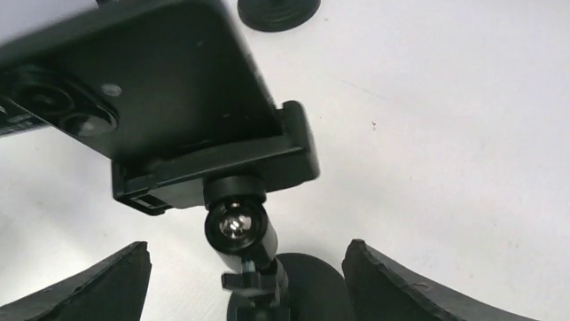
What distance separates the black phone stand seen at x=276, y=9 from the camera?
50.2 cm
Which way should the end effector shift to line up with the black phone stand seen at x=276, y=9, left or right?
right
